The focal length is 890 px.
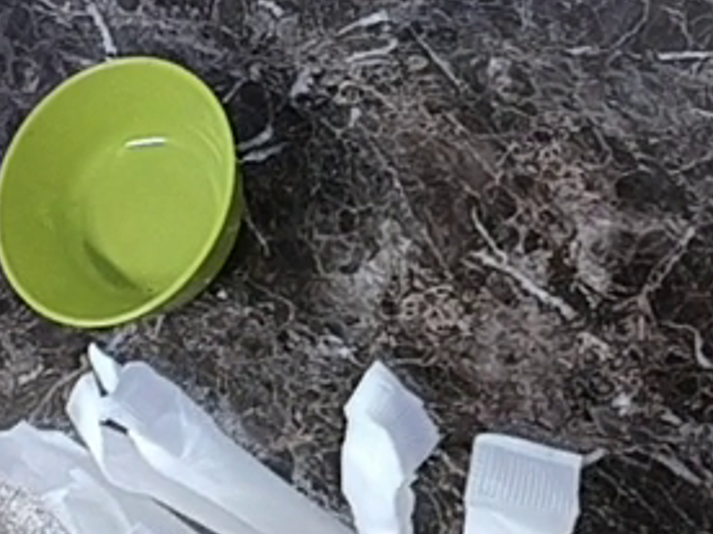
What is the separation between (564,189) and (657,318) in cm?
6.5

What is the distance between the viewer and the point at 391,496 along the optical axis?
0.130 m

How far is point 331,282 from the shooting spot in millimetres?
368

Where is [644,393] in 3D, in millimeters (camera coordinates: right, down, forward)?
(110, 49, 326)

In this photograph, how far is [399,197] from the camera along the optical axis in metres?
0.370

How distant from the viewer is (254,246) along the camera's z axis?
0.381m

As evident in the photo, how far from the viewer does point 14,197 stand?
0.365 m

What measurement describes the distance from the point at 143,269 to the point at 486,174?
0.153m

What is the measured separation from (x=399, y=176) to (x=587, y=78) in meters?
0.091

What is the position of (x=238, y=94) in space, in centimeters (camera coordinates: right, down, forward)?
(-5.5, -7.9, 40.2)

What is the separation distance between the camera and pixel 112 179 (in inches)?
15.43

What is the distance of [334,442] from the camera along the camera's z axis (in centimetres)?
35.1

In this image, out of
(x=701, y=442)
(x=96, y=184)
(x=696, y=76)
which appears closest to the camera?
(x=701, y=442)

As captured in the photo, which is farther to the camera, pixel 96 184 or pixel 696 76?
pixel 96 184

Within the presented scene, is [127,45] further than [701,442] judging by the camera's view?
Yes

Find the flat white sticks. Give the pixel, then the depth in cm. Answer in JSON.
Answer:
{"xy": [205, 488], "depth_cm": 14.3}

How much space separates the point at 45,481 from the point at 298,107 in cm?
27.1

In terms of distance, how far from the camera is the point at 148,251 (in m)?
0.381
